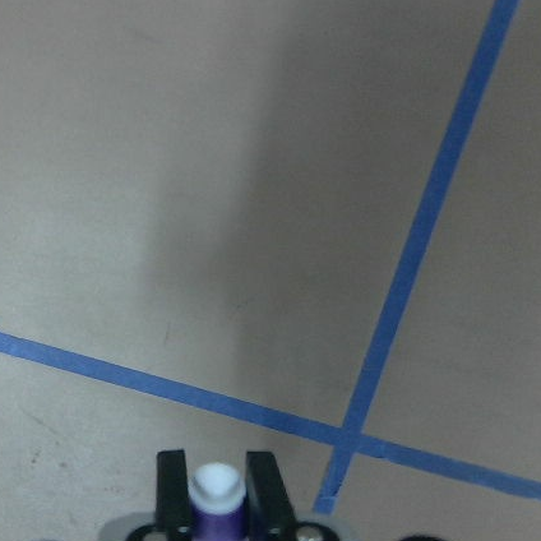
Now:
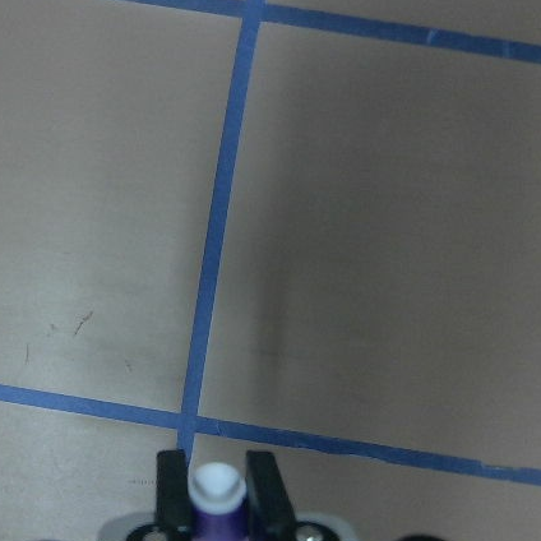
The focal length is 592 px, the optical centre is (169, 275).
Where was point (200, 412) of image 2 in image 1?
[366, 430]
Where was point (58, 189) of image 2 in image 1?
[236, 137]
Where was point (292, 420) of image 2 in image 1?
[473, 451]
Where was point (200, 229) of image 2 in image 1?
[408, 209]
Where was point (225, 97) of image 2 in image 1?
[472, 44]
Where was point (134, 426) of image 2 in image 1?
[283, 436]
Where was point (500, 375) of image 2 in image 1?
out of view
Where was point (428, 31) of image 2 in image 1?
out of view
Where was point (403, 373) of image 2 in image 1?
out of view
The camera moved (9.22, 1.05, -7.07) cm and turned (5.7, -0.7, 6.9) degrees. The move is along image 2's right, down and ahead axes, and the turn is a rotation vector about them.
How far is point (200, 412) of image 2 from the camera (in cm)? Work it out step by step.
In image 1: (366, 430)
Lens distortion: small
Without the rotation = (366, 430) rotated by (-5.7, 0.7, -6.9) degrees = (402, 469)
Shift in x = 402 - 200 = 202 px
Pixels from centre = 402 - 169 = 233 px
Depth = (focal length × move right - pixels from centre × move ahead) / shift = (592 × 9.22 - 233 × (-7.07)) / 202 = (5458.24 - (-1647.31)) / 202 = 7105.55 / 202 = 35.2 cm
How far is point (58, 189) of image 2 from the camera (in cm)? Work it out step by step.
In image 1: (236, 137)
Lens distortion: small
Without the rotation = (236, 137) rotated by (-5.7, 0.7, -6.9) degrees = (229, 190)
Shift in x = 229 - 58 = 171 px
Pixels from centre = 229 - 169 = 60 px
Depth = (focal length × move right - pixels from centre × move ahead) / shift = (592 × 9.22 - 60 × (-7.07)) / 171 = (5458.24 - (-424.2)) / 171 = 5882.44 / 171 = 34.4 cm
